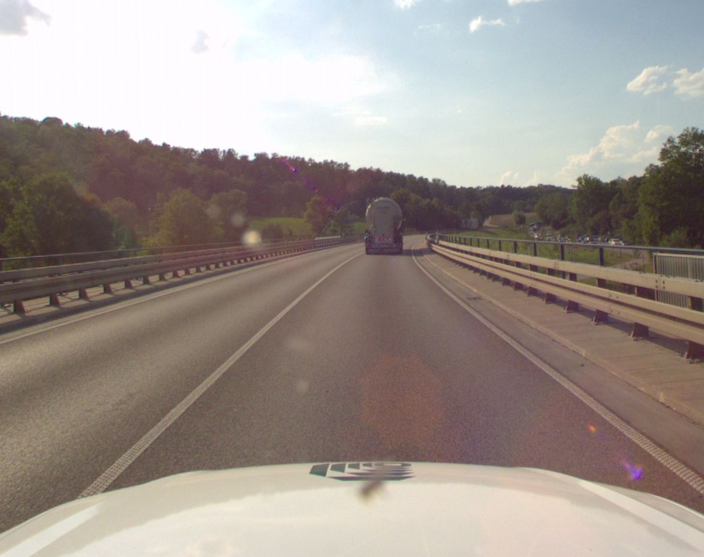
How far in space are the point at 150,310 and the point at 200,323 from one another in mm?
2249

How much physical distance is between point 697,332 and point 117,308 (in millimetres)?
9541

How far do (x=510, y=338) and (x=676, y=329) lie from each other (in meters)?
1.94

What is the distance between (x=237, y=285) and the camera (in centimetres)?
1641

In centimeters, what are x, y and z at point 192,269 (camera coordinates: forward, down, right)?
(2223, -35, -570)

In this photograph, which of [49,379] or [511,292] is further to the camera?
[511,292]

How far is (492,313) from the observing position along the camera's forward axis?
33.6ft

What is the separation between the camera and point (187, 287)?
15985mm

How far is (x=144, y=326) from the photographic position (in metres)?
9.40

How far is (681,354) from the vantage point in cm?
619

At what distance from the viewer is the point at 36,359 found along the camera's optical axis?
713 cm

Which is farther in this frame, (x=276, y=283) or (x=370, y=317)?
(x=276, y=283)

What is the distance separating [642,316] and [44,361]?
7155 millimetres

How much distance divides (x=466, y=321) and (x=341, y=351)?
9.68 feet

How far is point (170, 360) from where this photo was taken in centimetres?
696

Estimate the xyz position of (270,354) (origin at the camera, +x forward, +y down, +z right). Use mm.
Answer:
(7162, 838, -922)

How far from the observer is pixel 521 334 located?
8284 mm

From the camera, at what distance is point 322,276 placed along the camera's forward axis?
62.1ft

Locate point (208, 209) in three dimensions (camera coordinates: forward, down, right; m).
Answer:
(75.30, -8.39, -17.53)

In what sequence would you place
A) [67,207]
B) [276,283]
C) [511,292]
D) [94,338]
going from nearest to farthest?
[94,338] → [511,292] → [276,283] → [67,207]

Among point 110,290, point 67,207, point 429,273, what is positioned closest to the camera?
point 110,290

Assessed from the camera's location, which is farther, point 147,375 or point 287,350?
point 287,350

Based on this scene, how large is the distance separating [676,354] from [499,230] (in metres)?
15.5
